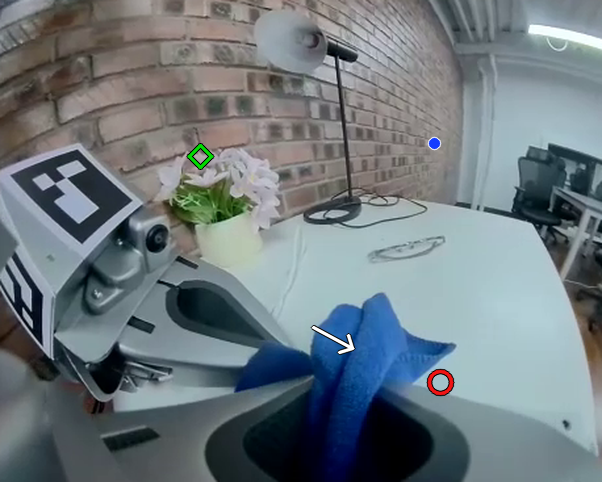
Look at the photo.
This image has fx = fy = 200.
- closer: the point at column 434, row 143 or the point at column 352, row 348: the point at column 352, row 348
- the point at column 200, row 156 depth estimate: 0.330 meters
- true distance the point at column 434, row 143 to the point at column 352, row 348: 1.935 meters
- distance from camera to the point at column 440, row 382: 0.101 meters
